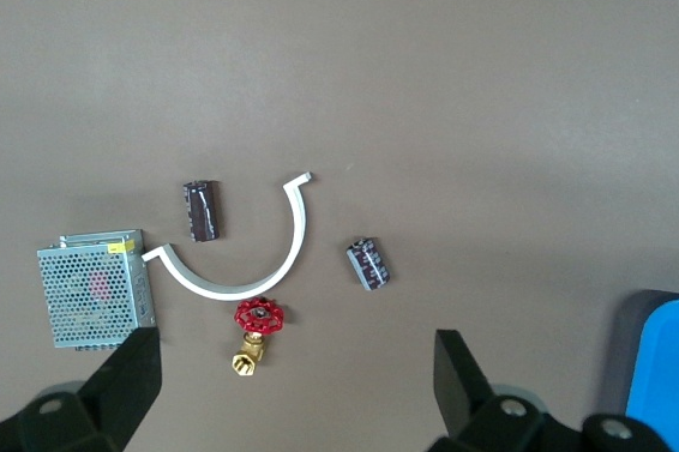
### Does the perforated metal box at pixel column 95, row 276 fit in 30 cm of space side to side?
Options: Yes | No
Yes

